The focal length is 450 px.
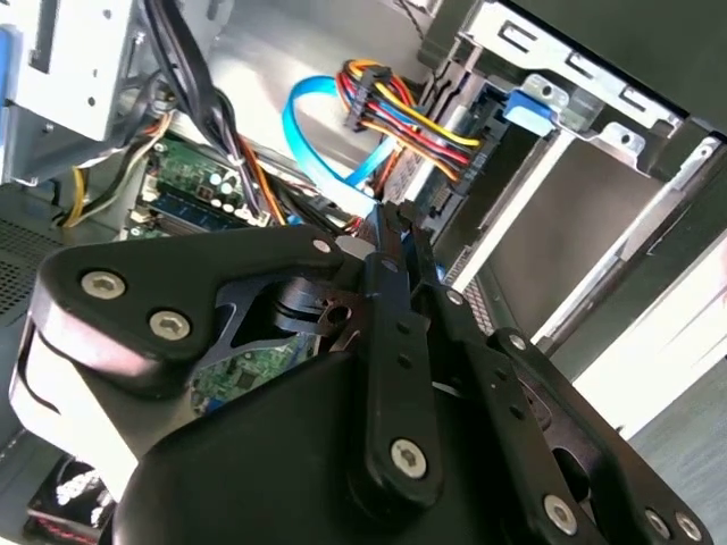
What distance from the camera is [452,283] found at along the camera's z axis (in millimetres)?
202

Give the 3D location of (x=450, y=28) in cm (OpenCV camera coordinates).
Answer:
(2.8, -7.5, 13.9)

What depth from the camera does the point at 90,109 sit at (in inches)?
6.29

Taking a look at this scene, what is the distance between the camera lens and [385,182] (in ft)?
0.848

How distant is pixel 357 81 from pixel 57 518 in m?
0.336

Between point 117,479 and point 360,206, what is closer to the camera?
point 117,479

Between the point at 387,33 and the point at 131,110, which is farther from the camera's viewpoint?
the point at 387,33

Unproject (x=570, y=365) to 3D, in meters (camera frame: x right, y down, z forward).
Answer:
(0.091, 0.042, 0.196)

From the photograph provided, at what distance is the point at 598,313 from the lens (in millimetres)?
183

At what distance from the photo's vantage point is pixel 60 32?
14.8 centimetres

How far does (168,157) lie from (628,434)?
50.5 centimetres

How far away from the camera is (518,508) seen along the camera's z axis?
6.5 cm

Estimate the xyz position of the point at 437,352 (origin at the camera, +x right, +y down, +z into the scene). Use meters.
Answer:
(0.018, 0.020, 0.109)

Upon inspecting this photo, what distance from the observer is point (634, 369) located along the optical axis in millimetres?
419

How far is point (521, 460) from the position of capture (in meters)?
0.072

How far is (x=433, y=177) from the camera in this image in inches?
7.28

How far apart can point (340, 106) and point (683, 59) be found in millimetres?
217

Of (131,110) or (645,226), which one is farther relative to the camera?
(131,110)

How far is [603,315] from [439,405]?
12.6 cm

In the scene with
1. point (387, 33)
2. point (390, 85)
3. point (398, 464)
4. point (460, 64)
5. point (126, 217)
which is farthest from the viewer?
point (126, 217)

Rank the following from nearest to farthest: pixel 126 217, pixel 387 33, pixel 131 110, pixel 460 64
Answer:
pixel 460 64
pixel 131 110
pixel 387 33
pixel 126 217

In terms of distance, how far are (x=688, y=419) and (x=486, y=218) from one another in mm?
1920
